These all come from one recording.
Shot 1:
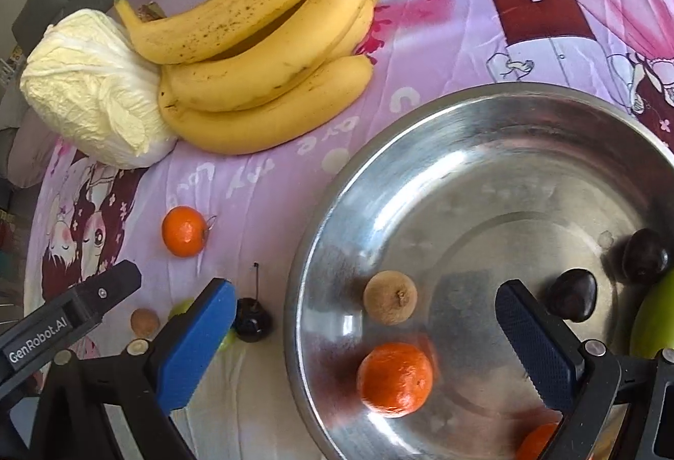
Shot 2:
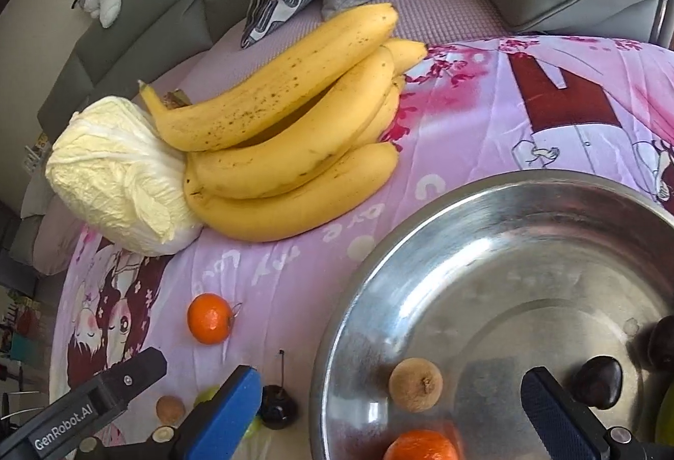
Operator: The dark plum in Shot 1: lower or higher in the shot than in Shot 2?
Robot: higher
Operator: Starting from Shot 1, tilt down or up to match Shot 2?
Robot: up
